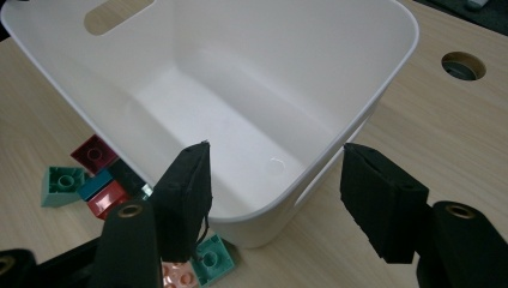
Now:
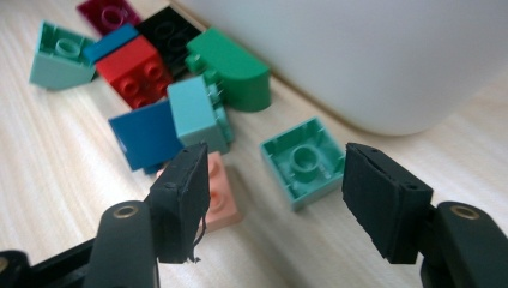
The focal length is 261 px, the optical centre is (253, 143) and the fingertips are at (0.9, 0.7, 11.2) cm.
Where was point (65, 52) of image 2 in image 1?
[63, 184]
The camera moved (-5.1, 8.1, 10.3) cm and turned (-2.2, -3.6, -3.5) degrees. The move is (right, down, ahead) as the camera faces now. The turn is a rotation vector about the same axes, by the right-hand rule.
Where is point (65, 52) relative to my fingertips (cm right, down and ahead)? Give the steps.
Match in image 1: (63, 184)
Lens distortion: small
Corrected for the turn = (63, 184) rotated by (2.2, 3.6, 3.5) degrees = (86, 162)
Parallax in y = 162 - 52 = 110 px
Pixels from centre = 162 - 143 = 19 px
Depth = (focal length × move down - pixels from centre × move ahead) / parallax = (261 × 8.1 - 19 × 10.3) / 110 = (2114.1 - 195.7) / 110 = 1918.4 / 110 = 17.4 cm
Right of the camera ≈ -12.7 cm
Down from the camera ≈ -6.2 cm
From the fingertips = (right, down, depth) - fingertips = (-12.7, -6.2, 17.4) - (0.9, 0.7, 11.2) = (-13.6, -6.9, 6.2) cm
Between the fingers? no
